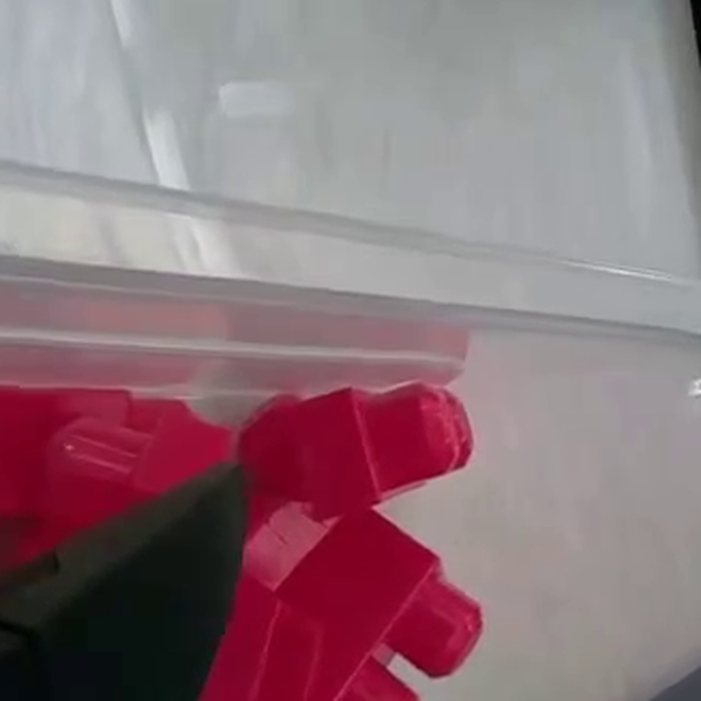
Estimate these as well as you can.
Input: which way to nudge the arm for the red block near (348, 446), left or right
Format: JSON
Output: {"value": "left"}
Input: If the gripper moves 2 in in the direction it points, is it still short of the red block near (348, 446), or not? Format: JSON
Output: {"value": true}
